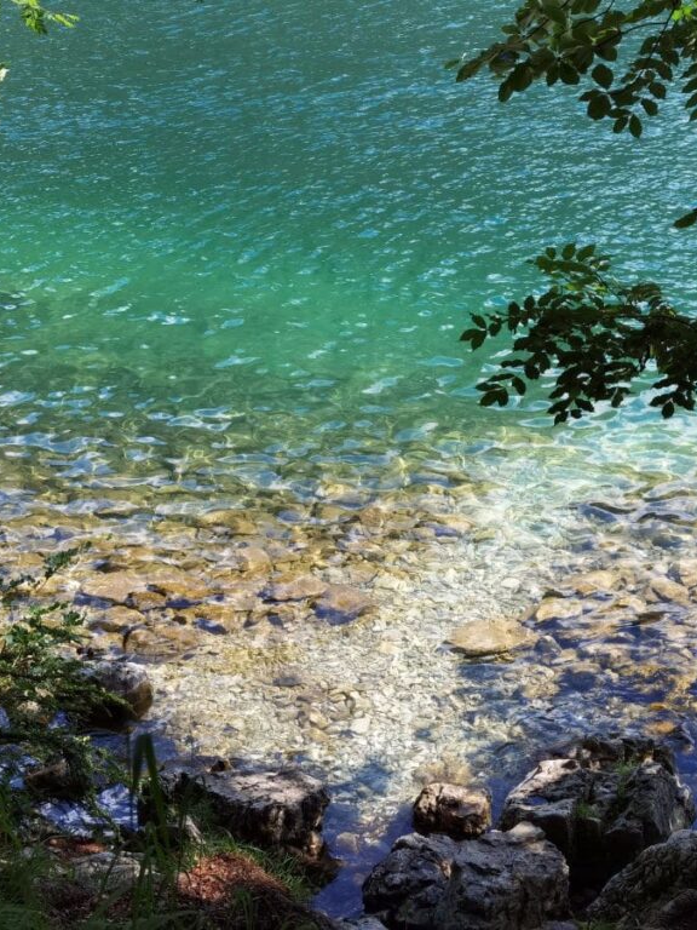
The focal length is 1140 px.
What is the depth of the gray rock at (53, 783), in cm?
599.6
